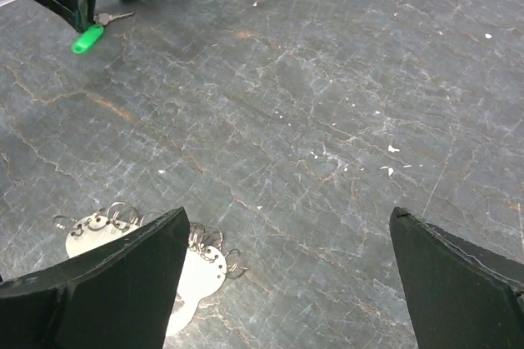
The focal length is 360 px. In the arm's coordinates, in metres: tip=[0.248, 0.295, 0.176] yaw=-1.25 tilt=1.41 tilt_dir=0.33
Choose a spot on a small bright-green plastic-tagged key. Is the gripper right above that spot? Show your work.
Small bright-green plastic-tagged key: at (92, 36)
Where the gripper would land: (295, 296)
Offset right in the image ≈ -0.250 m
Offset up in the image ≈ 0.306 m
Image right, in the arm's axes = (cos(yaw), sin(yaw)) = (cos(-1.25), sin(-1.25)) = (0.315, -0.949)
Image up, in the arm's axes = (-sin(yaw), cos(yaw)) = (0.949, 0.315)
Move = offset right · image right + offset up · image up = -0.250 · (0.315, -0.949) + 0.306 · (0.949, 0.315) = (0.212, 0.334) m
Goal = tip + move = (0.248, 0.295) + (0.212, 0.334) = (0.460, 0.629) m
Length of the move = √(0.212² + 0.334²) = 0.396 m
Lined up (within 0.02 m)? 0.396 ≥ 0.02, so no
